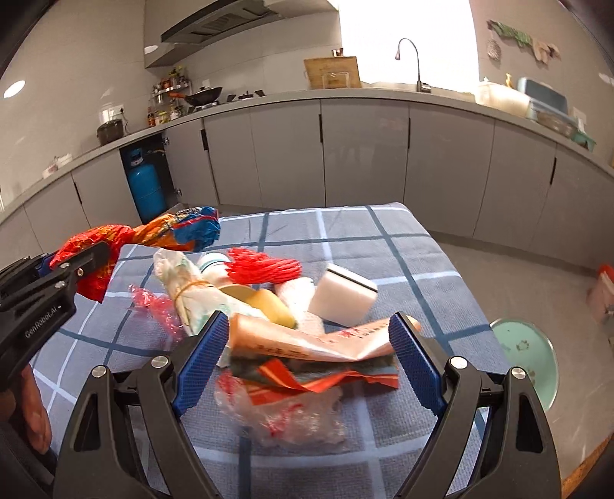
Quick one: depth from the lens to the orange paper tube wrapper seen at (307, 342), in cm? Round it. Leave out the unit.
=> 14
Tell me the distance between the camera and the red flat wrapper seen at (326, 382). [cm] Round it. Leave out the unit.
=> 13
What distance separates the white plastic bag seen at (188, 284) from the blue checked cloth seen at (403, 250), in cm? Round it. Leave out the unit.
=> 31
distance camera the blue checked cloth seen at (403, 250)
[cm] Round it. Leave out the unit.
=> 36
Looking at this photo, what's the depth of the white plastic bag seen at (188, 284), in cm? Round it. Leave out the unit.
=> 20
